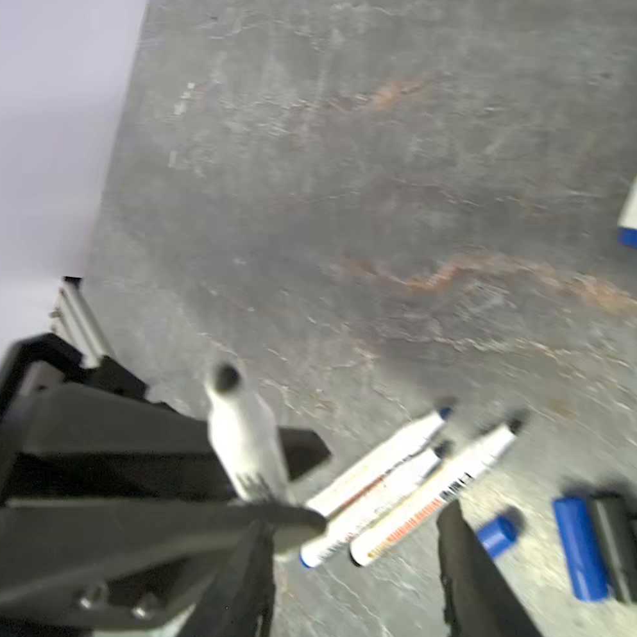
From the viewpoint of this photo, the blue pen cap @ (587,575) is 6.6 in away.
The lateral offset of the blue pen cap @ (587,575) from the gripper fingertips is 3.6 in to the right.
